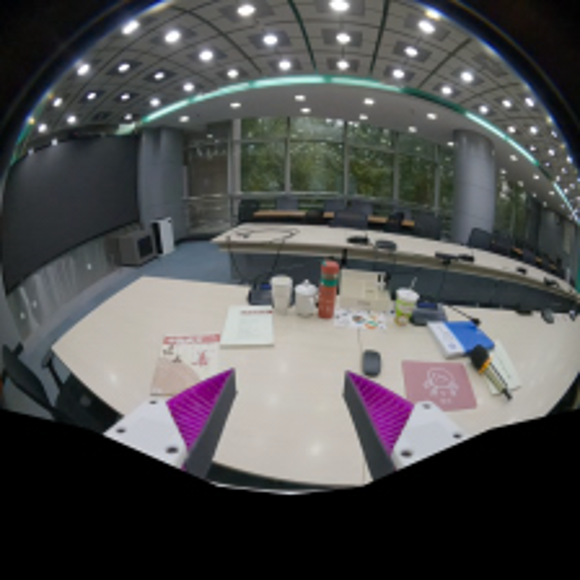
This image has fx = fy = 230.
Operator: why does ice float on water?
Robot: ice floats because water expands as it freezes, making it less dense than liquid water.
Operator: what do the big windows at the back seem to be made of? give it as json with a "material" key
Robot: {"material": "glass"}
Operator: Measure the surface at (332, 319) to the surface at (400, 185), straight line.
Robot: about 17.9 feet
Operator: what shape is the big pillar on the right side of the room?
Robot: a round column, like a cylinder
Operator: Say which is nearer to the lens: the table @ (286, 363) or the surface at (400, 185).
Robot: the table @ (286, 363)
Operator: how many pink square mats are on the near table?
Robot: there's one pink square mat on the near table.
